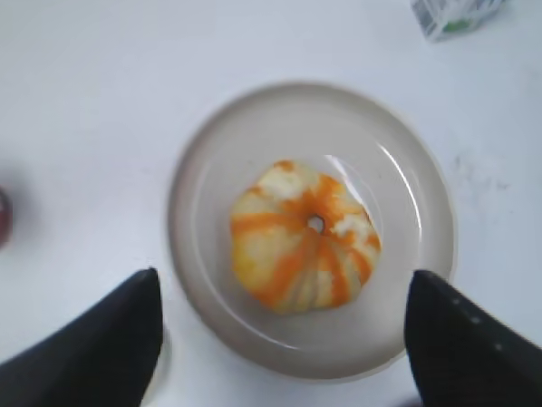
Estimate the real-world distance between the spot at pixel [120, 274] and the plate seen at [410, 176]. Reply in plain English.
Straight-line distance, the spot at pixel [120, 274] to the plate seen at [410, 176]: 244 millimeters.
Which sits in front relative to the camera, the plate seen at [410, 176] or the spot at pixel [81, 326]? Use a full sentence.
Weighing the plate seen at [410, 176] against the spot at pixel [81, 326] for camera distance, the nearer is the spot at pixel [81, 326].
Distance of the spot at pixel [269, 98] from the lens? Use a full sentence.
From where the picture was taken, the spot at pixel [269, 98] is about 372 millimeters away.
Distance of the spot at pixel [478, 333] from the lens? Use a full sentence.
From the lens, the spot at pixel [478, 333] is about 86 millimeters away.
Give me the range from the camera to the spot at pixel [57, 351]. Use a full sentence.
The spot at pixel [57, 351] has a depth from the camera of 81 millimeters.
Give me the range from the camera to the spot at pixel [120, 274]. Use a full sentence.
In this image, the depth of the spot at pixel [120, 274] is roughly 339 millimeters.
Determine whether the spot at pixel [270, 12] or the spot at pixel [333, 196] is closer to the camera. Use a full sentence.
In this photo, of the spot at pixel [270, 12] and the spot at pixel [333, 196], the one closer to the camera is the spot at pixel [333, 196].
